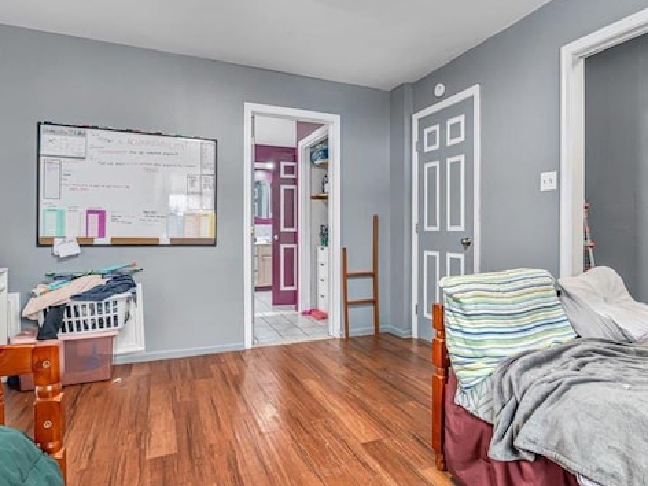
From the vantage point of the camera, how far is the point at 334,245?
3.76 meters

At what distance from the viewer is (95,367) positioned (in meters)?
2.79

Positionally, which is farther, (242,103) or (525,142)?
(242,103)

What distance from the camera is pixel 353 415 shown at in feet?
7.07

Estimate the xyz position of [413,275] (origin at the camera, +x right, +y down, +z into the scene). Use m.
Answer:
(0.88, 0.31, 3.67)

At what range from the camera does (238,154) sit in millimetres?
3356

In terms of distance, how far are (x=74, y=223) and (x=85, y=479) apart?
190 cm

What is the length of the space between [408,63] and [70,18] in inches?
97.9

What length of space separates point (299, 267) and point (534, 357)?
12.6ft

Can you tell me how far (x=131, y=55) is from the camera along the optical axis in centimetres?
308

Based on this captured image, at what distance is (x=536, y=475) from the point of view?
1.16 meters

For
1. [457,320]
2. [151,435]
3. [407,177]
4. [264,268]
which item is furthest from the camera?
[264,268]

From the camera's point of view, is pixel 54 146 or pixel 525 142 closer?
pixel 525 142

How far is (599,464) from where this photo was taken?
958mm

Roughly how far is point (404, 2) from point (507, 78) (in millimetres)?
889

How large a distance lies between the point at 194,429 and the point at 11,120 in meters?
2.49

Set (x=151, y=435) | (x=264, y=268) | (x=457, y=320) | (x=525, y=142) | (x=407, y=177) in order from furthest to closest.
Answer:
(x=264, y=268)
(x=407, y=177)
(x=525, y=142)
(x=151, y=435)
(x=457, y=320)

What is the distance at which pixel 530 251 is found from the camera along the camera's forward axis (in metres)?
2.40

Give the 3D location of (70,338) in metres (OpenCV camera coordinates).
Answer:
(-1.65, 0.62, 2.71)

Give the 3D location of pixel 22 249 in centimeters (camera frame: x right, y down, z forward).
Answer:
(-210, 4, 290)

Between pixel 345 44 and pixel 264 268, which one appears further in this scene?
pixel 264 268

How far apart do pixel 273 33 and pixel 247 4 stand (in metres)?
0.37

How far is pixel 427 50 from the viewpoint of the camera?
2.95 m
